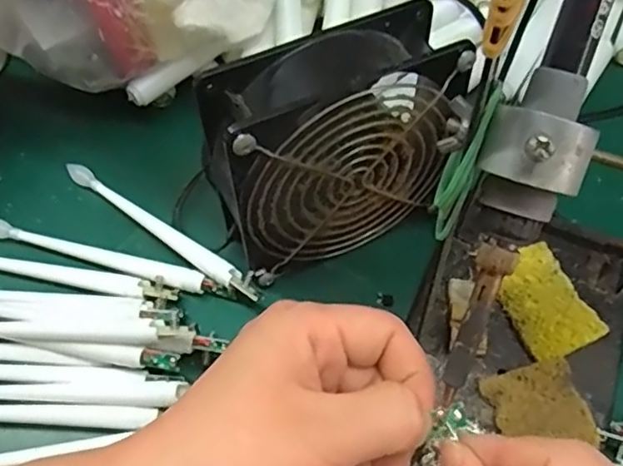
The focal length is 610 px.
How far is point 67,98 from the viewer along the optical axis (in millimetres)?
398

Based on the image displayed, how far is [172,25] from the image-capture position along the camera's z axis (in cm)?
34.1

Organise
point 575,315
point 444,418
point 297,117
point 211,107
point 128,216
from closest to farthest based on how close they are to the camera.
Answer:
1. point 444,418
2. point 297,117
3. point 211,107
4. point 575,315
5. point 128,216

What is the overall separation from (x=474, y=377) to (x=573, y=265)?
3.37 inches

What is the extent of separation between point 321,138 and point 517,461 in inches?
5.60

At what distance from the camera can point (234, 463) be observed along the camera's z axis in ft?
0.607

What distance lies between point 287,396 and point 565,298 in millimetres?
175

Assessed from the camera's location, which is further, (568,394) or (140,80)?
(140,80)

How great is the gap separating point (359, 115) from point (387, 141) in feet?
0.098

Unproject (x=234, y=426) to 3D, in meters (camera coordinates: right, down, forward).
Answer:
(-0.024, 0.060, 0.189)

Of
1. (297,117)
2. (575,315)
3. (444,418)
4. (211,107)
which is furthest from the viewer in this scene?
(575,315)

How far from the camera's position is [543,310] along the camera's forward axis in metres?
0.301

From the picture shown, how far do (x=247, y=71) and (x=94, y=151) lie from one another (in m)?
0.167

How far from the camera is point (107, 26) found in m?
0.330

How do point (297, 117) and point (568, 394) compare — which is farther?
point (568, 394)

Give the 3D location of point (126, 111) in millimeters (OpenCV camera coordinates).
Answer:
(-118, -77, 390)

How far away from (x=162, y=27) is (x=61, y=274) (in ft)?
0.481

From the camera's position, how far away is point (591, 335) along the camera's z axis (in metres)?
0.294

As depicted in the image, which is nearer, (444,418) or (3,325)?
(444,418)

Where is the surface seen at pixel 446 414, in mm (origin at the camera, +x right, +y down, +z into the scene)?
(47, 63, 213)

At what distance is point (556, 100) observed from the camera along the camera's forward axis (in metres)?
0.183

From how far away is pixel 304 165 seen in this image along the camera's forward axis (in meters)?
0.267

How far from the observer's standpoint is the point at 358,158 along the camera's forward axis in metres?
0.280
